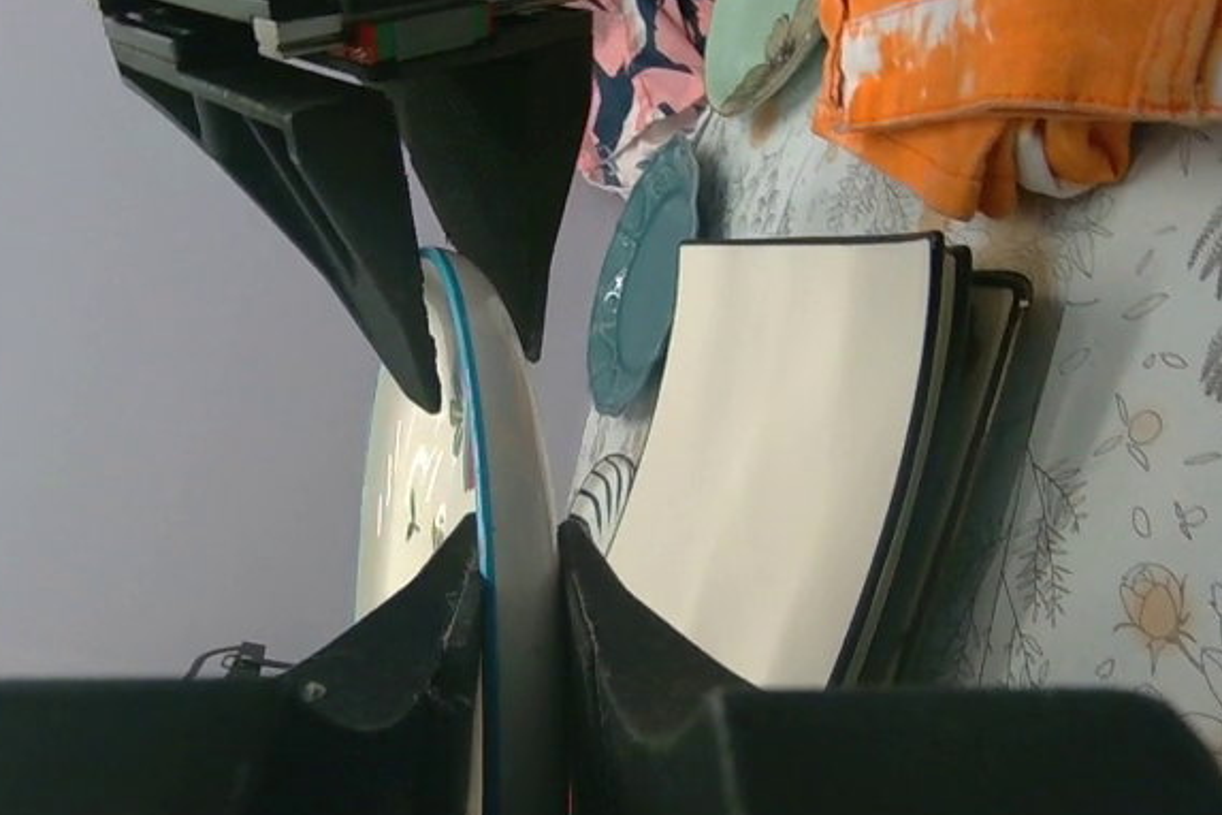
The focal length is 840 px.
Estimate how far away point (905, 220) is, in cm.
34.4
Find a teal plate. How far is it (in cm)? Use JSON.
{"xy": [636, 291], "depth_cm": 65.0}
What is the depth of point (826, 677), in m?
0.267
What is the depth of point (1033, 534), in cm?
24.9
